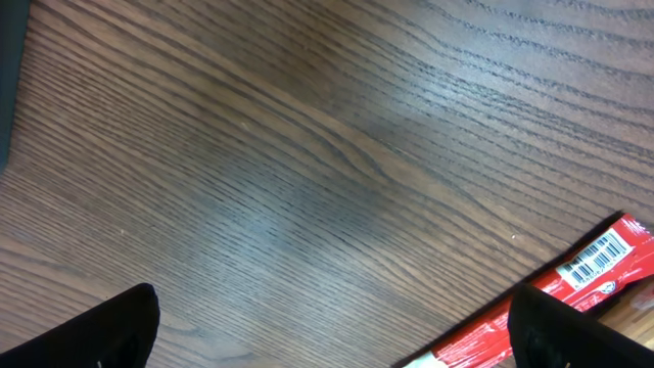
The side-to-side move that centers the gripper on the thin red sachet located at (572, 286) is 5 in right.
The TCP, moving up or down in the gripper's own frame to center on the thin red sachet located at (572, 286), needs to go 2 in down.
